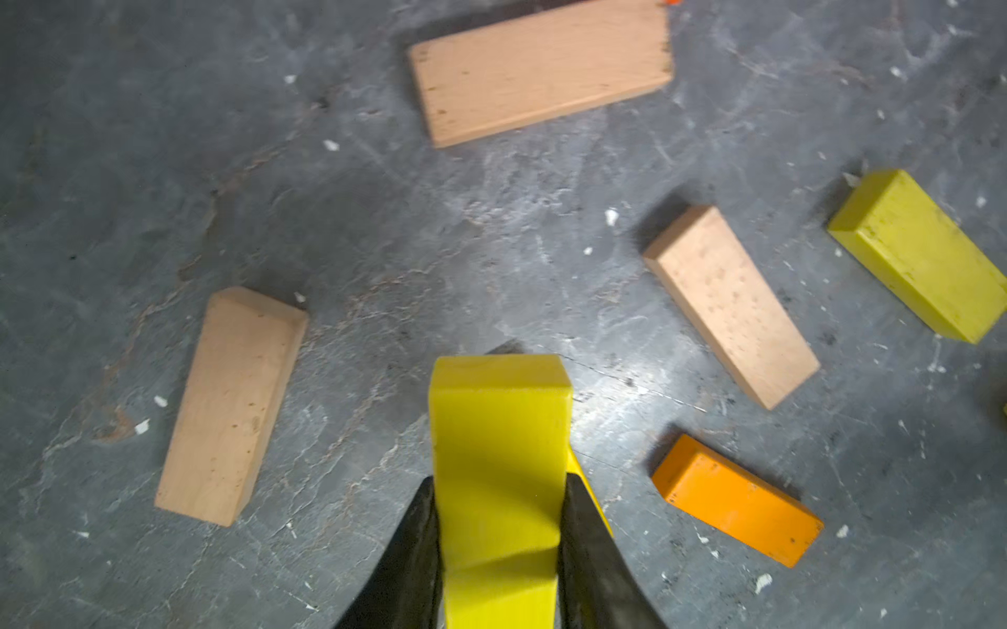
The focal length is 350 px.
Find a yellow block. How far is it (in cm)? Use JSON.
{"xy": [501, 400], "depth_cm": 6.7}
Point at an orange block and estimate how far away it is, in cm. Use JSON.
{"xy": [697, 479], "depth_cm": 16.1}
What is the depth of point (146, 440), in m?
0.148
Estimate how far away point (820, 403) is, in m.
0.177
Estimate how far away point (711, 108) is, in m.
0.142
